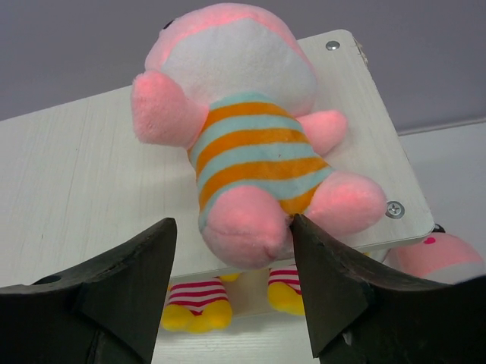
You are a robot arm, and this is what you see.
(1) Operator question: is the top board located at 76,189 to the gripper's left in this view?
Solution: yes
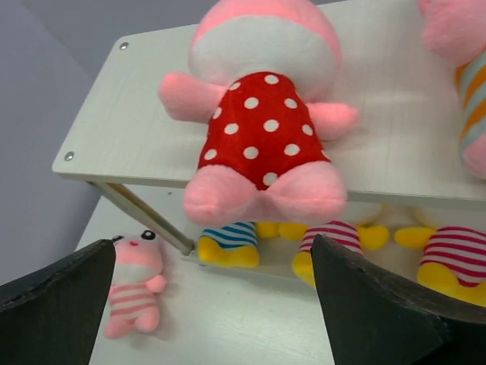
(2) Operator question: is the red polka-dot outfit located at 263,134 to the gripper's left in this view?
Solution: no
